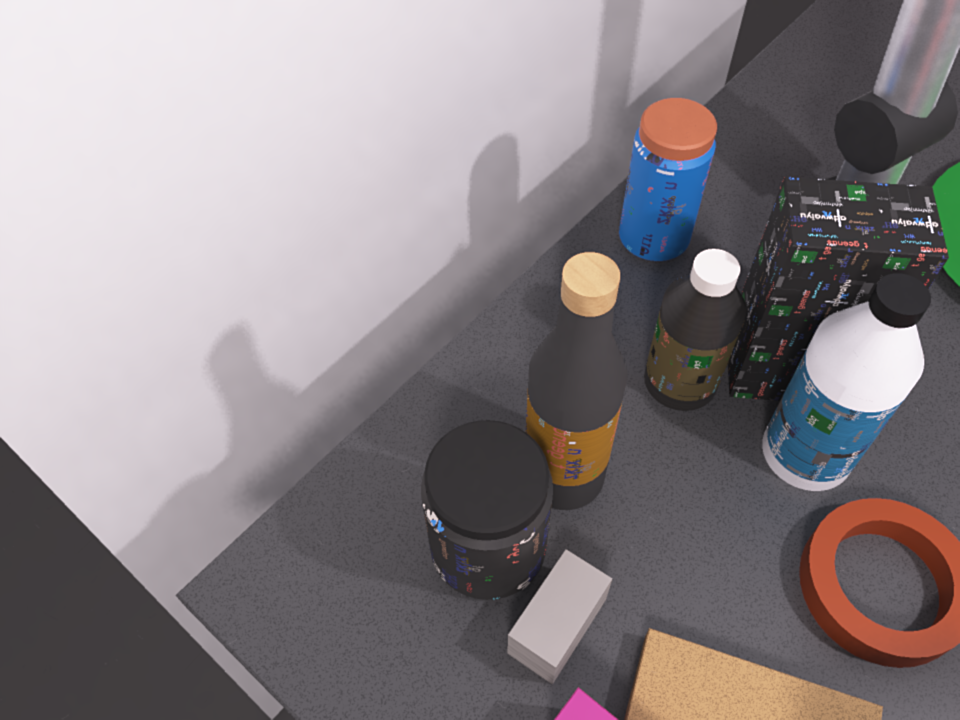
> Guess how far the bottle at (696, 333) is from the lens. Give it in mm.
607
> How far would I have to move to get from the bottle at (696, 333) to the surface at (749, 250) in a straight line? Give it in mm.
204
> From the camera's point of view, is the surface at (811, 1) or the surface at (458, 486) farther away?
surface at (811, 1)
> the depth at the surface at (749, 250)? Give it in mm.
775
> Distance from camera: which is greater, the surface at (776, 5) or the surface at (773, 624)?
surface at (776, 5)
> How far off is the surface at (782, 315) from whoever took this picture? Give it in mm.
602
